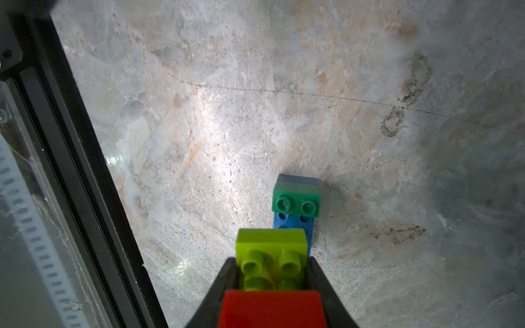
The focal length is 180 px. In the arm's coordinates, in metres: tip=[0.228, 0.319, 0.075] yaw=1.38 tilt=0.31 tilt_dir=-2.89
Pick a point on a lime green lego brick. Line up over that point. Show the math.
Lime green lego brick: pixel (270, 251)
Spot straight below the gripper: (266, 267)
Offset right in the picture ~ 0.004 m
Offset up in the picture ~ 0.018 m
Picture right, in the arm's axes = (cos(yaw), sin(yaw)) = (cos(1.38), sin(1.38)) = (0.190, 0.982)
Picture up, in the arm's axes = (-sin(yaw), cos(yaw)) = (-0.982, 0.190)
Move = offset right * picture right + offset up * picture up = 0.004 * (0.190, 0.982) + 0.018 * (-0.982, 0.190) = (-0.017, 0.007) m
New position = tip + move = (0.228, 0.319) + (-0.017, 0.007) = (0.211, 0.326) m
Distance to move = sqrt((-0.017)**2 + 0.007**2) = 0.018 m
Already lined up (within 0.02 m)? 0.018 < 0.02, so yes
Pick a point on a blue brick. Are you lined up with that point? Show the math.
Blue brick: pixel (287, 178)
Spot straight below the gripper: (266, 267)
Offset right in the picture ~ 0.008 m
Offset up in the picture ~ 0.027 m
Picture right, in the arm's axes = (cos(yaw), sin(yaw)) = (cos(1.38), sin(1.38)) = (0.190, 0.982)
Picture up, in the arm's axes = (-sin(yaw), cos(yaw)) = (-0.982, 0.190)
Move = offset right * picture right + offset up * picture up = 0.008 * (0.190, 0.982) + 0.027 * (-0.982, 0.190) = (-0.025, 0.013) m
New position = tip + move = (0.228, 0.319) + (-0.025, 0.013) = (0.203, 0.332) m
Distance to move = sqrt((-0.025)**2 + 0.013**2) = 0.028 m
Lined up (within 0.02 m)? 0.028 >= 0.02, so no
